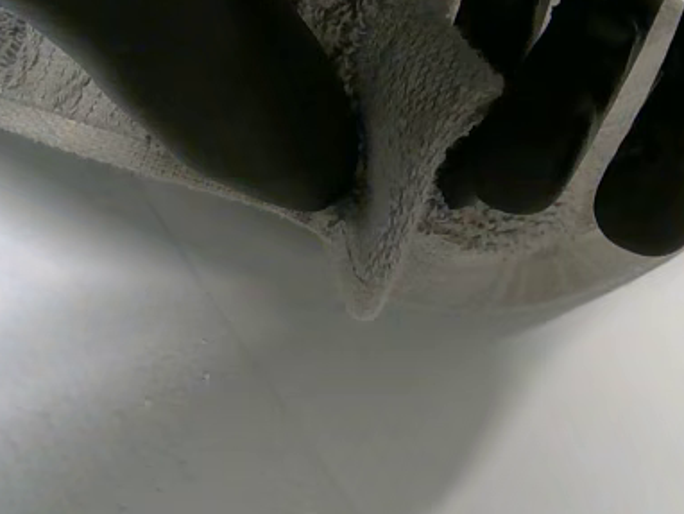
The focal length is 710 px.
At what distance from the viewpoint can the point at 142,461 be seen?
145 mm

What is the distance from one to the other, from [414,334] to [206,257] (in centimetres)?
5.9

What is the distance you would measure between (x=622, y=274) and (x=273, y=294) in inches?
5.29

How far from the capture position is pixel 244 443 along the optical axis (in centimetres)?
15.6

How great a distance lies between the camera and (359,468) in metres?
0.16

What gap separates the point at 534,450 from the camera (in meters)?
0.19

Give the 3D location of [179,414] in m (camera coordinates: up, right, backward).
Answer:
(-0.033, -0.034, -0.154)

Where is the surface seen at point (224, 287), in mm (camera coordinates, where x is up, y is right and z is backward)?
(-7, -28, -177)

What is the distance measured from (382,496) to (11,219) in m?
0.10

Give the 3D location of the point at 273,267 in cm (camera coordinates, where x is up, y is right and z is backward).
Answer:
(-0.3, -1.7, -18.7)

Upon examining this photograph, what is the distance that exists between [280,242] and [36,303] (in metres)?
0.06

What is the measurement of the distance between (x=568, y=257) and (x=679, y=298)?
5.3 centimetres

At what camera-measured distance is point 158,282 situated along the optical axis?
0.561 ft

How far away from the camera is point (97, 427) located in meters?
0.15

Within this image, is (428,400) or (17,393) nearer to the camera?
(17,393)

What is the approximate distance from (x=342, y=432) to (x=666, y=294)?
0.15 metres

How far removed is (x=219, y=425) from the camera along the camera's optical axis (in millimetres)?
156

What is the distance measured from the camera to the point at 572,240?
24.0 centimetres

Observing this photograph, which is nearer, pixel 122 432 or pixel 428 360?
pixel 122 432

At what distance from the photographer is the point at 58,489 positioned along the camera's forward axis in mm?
136
